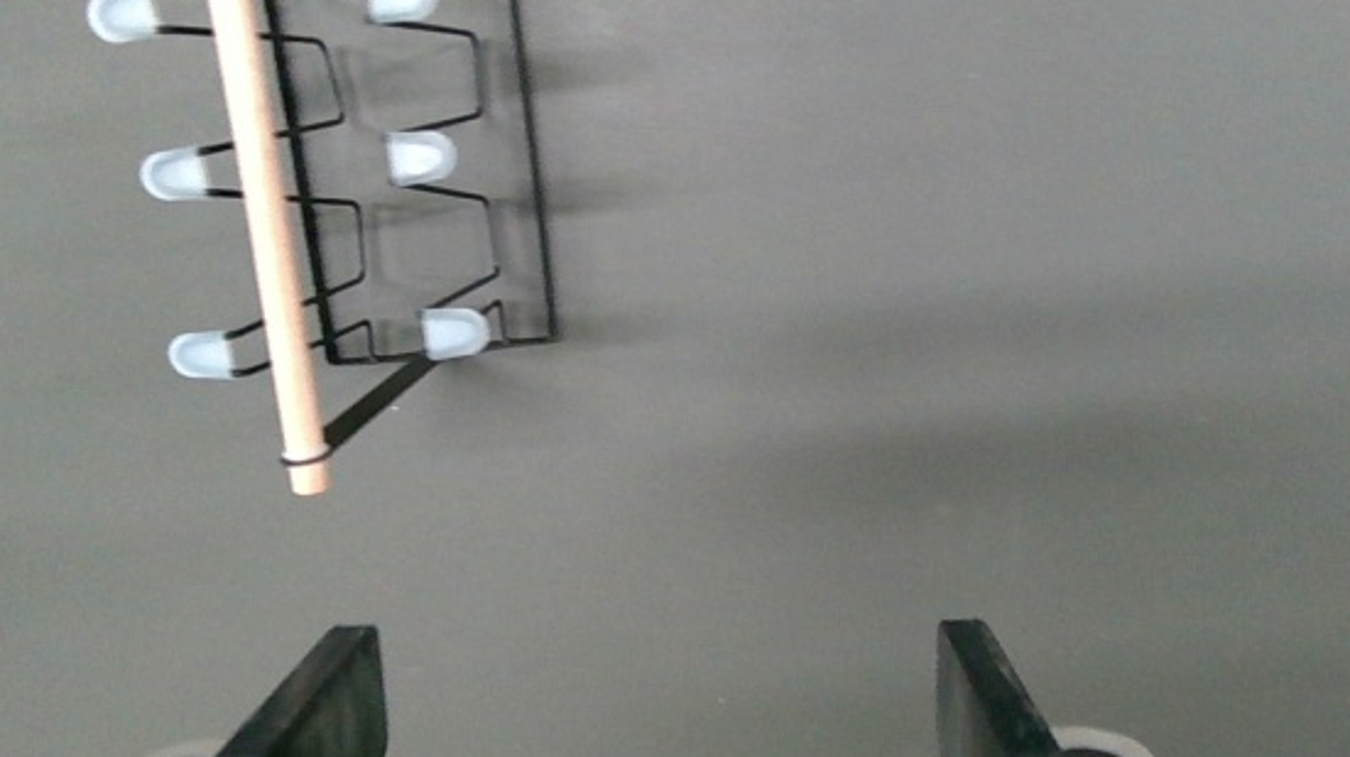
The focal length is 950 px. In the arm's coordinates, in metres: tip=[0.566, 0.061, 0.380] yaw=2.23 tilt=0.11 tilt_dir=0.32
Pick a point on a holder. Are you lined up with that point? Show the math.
Holder: at (351, 167)
Going straight down, the gripper lands at: (729, 309)
Gap right in the picture: about -0.210 m
Gap up in the picture: about 0.084 m
Picture right, in the arm's axes = (cos(yaw), sin(yaw)) = (cos(2.23), sin(2.23)) = (-0.612, 0.790)
Picture up, in the arm's axes = (-sin(yaw), cos(yaw)) = (-0.790, -0.612)
Move = gap right * picture right + gap up * picture up = -0.210 * (-0.612, 0.790) + 0.084 * (-0.790, -0.612) = (0.062, -0.217) m
Goal = tip + move = (0.566, 0.061) + (0.062, -0.217) = (0.628, -0.156) m
Distance to move = sqrt(0.062^2 + (-0.217)^2) = 0.226 m
Lined up (within 0.02 m)? 0.226 >= 0.02, so no
